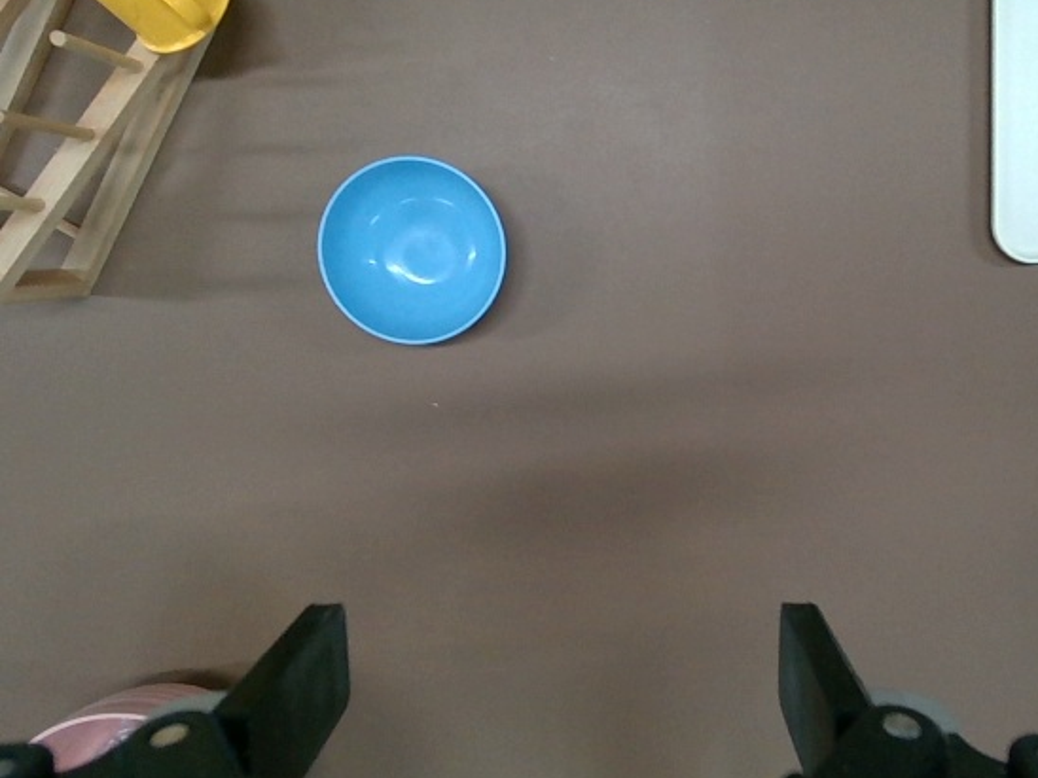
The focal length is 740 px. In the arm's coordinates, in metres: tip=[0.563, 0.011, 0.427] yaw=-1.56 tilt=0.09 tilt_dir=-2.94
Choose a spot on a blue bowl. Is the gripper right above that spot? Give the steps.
Blue bowl: at (410, 248)
Spot straight below the gripper: (590, 328)
Offset right in the picture ≈ -0.137 m
Offset up in the picture ≈ 0.067 m
Picture right, in the arm's axes = (cos(yaw), sin(yaw)) = (cos(-1.56), sin(-1.56)) = (0.011, -1.000)
Picture up, in the arm's axes = (-sin(yaw), cos(yaw)) = (1.000, 0.011)
Move = offset right × picture right + offset up × picture up = -0.137 × (0.011, -1.000) + 0.067 × (1.000, 0.011) = (0.065, 0.138) m
Goal = tip + move = (0.563, 0.011) + (0.065, 0.138) = (0.628, 0.149) m
Distance to move = √(0.065² + 0.138²) = 0.153 m
Lined up (within 0.02 m)? 0.153 ≥ 0.02, so no
